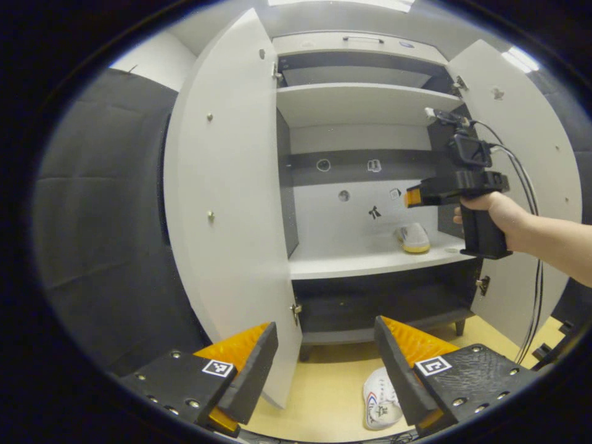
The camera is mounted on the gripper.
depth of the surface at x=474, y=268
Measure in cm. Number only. 33.3
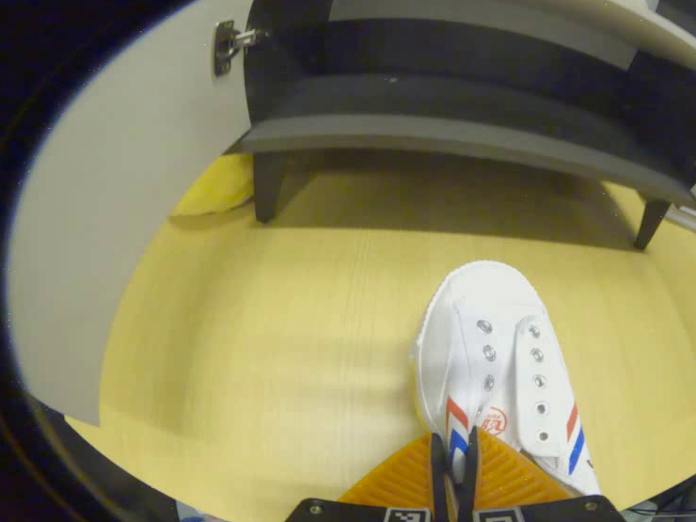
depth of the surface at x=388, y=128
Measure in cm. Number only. 18.1
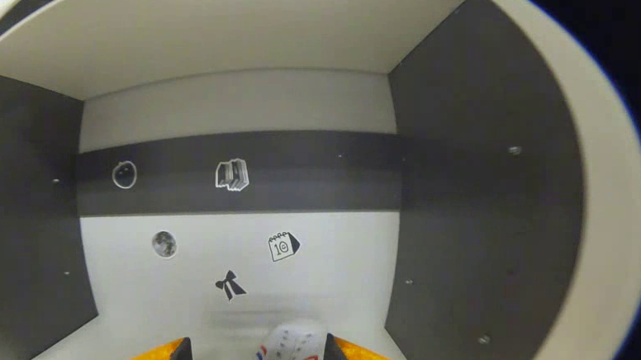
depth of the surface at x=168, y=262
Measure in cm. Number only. 29.3
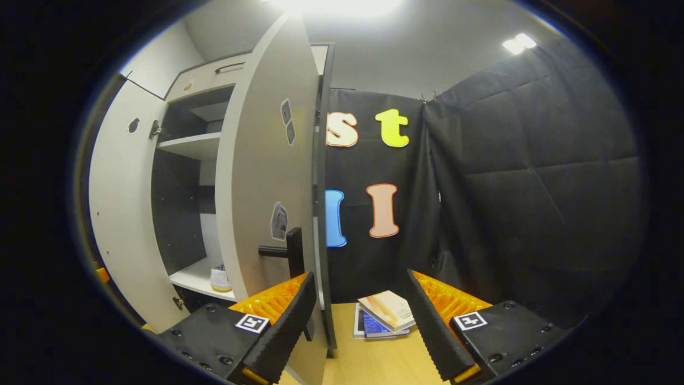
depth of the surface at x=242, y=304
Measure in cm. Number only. 8.6
